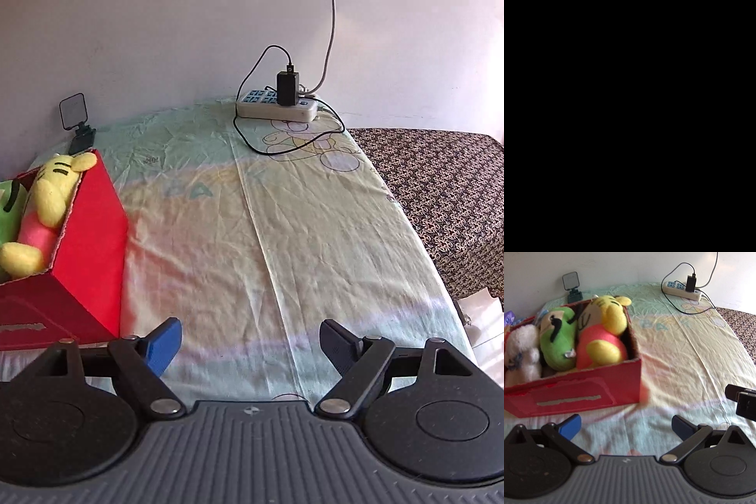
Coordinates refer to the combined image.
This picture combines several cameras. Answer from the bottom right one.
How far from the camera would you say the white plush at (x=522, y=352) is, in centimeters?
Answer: 19.3 centimeters
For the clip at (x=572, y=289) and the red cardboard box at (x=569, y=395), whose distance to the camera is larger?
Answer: the clip
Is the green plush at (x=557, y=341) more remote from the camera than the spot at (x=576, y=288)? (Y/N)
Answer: N
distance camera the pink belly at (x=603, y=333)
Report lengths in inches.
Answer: 8.2 inches
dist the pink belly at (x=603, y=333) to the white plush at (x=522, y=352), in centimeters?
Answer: 14.5 centimeters
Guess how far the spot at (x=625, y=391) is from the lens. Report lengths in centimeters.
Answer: 23.5 centimeters
